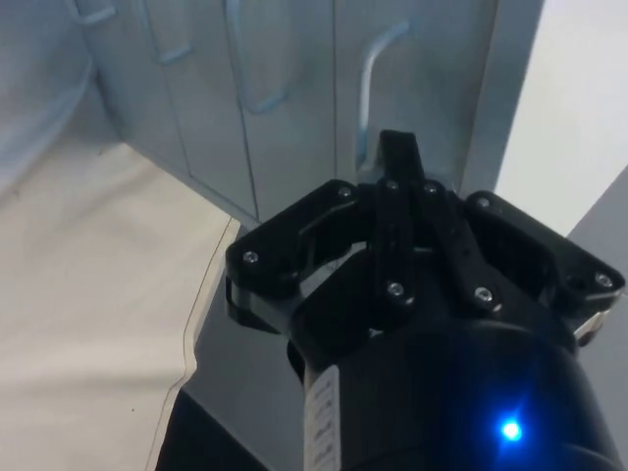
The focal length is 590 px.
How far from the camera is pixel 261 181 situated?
390 mm

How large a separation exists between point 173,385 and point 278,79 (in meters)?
0.558

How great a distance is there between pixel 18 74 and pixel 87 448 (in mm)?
459

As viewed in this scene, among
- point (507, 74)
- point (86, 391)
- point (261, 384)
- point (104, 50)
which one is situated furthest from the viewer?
point (261, 384)

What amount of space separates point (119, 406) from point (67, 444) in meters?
0.068

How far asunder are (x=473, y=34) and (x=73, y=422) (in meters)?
0.614

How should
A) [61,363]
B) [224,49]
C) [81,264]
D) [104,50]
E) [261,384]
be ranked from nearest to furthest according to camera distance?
1. [224,49]
2. [104,50]
3. [81,264]
4. [61,363]
5. [261,384]

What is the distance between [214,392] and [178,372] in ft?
2.796

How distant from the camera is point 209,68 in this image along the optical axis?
0.354 meters

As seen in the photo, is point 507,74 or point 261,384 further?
point 261,384

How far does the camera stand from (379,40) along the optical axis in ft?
0.767

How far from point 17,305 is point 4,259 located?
2.07 inches

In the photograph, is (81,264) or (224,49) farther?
(81,264)

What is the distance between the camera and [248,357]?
1371 millimetres

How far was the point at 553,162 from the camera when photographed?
11.39 inches

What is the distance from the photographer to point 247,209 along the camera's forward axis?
1.420 ft

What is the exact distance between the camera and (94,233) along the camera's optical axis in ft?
1.811

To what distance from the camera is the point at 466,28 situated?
0.707ft

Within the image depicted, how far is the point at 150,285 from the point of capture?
0.648 meters

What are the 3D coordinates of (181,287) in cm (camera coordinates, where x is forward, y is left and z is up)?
(68.9, 15.6, -4.7)

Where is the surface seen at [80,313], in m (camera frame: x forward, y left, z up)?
(0.590, 0.231, -0.066)

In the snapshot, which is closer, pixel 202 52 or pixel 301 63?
pixel 301 63

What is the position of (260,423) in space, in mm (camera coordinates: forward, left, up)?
(1472, 136, -436)
